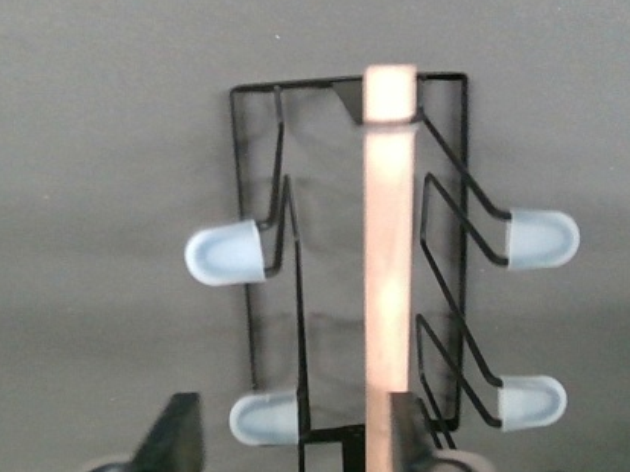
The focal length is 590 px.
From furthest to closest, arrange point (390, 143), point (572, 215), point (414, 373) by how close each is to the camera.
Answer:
1. point (414, 373)
2. point (572, 215)
3. point (390, 143)

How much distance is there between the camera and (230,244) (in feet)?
0.942

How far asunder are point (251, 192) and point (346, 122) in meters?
0.069

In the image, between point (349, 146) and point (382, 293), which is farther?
point (349, 146)

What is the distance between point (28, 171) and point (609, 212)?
0.347 metres

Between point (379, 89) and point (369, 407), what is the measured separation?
99 mm

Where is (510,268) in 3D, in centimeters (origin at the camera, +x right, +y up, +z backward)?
(12.0, -2.0, -36.0)

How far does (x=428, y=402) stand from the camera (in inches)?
15.37

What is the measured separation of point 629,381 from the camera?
0.389 meters

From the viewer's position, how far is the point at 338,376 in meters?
0.384

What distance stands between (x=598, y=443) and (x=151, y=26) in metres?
0.393

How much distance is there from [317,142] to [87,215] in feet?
0.467

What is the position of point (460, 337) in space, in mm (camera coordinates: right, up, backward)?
(93, -65, -378)

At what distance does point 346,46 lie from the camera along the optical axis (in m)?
0.326

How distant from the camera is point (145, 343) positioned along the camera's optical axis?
375mm

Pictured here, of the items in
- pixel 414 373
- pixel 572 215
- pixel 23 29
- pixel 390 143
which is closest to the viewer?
pixel 390 143

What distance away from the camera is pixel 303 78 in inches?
13.01

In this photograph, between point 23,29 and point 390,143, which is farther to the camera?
point 23,29

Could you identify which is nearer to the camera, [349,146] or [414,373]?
[349,146]

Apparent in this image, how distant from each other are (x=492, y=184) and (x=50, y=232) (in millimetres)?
264

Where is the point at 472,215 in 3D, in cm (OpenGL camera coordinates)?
(9.6, 1.3, -35.5)

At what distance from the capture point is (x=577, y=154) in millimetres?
345

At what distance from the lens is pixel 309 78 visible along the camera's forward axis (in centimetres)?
33.1
